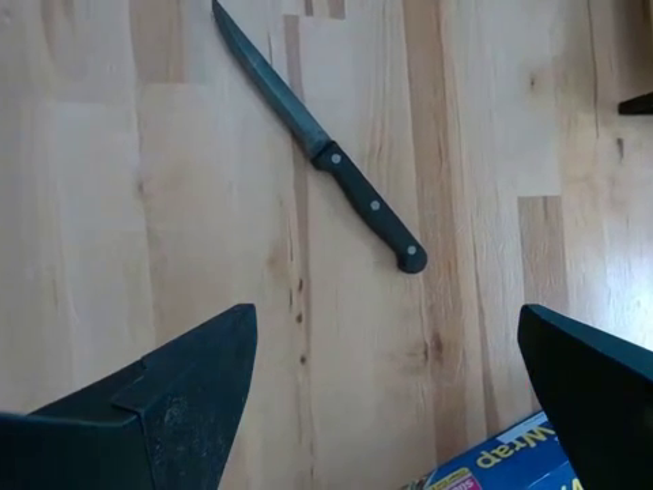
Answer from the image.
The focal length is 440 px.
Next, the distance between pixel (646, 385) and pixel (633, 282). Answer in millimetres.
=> 374 millimetres.
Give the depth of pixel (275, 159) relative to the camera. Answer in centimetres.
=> 28.1 centimetres.
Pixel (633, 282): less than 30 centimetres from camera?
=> No.
